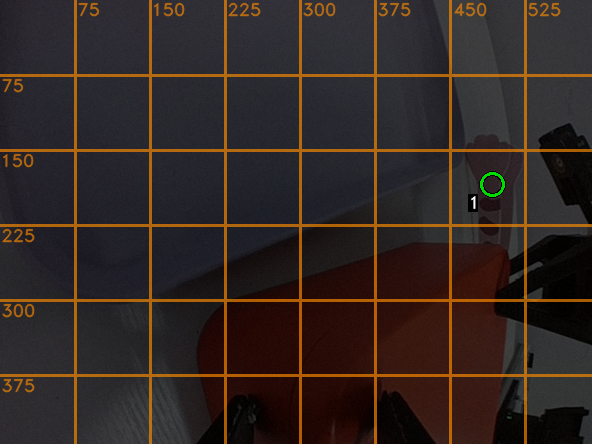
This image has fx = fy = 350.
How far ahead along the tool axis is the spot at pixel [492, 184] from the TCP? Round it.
~0.24 metres

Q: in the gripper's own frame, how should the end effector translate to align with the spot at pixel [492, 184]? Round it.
0.17 metres right; 0.00 metres up

